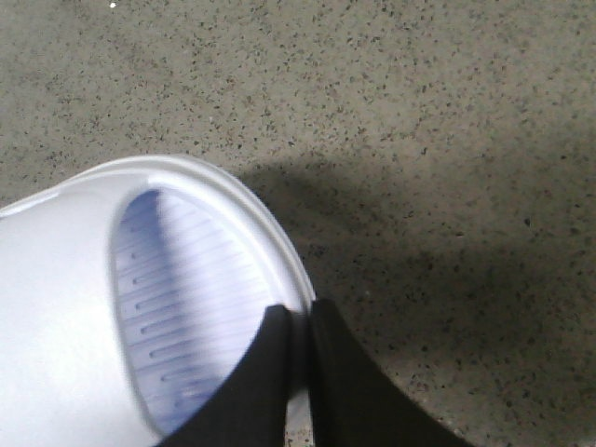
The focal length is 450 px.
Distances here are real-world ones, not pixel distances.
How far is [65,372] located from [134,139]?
0.20 metres

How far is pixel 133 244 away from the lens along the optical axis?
5.54 inches

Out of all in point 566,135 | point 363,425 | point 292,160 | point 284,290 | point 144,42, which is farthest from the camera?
point 144,42

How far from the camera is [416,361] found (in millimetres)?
190

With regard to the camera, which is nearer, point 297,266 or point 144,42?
point 297,266

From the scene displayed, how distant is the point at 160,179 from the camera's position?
135 mm

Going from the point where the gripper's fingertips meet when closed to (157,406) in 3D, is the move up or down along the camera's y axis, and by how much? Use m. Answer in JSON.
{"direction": "down", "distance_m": 0.023}

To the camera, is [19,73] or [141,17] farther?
[19,73]

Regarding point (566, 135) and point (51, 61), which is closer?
point (566, 135)

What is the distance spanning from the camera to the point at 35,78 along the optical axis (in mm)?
362

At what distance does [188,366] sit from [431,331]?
0.340 ft

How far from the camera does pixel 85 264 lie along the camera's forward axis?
0.13 m

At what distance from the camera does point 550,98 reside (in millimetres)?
194

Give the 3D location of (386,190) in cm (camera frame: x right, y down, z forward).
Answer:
(4.0, -1.1, 21.5)

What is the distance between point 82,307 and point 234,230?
0.158 ft

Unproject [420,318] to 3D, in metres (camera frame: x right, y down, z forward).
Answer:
(0.050, 0.044, 0.194)

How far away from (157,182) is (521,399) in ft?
0.50

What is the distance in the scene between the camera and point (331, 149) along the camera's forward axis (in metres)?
0.23

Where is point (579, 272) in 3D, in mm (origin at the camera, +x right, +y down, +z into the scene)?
(105, 22, 174)

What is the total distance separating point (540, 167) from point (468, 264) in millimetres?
49

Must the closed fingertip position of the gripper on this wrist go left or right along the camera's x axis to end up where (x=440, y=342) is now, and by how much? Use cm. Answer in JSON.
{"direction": "right", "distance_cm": 5.6}

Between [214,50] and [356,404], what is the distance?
25.9 cm

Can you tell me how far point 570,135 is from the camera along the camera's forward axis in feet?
0.61

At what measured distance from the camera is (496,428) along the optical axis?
17.3 cm

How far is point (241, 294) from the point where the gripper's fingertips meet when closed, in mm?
25

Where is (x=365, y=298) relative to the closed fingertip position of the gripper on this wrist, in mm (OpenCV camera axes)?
(28, 6, 89)

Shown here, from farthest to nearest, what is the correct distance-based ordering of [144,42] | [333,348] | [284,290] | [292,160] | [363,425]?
[144,42]
[292,160]
[284,290]
[333,348]
[363,425]
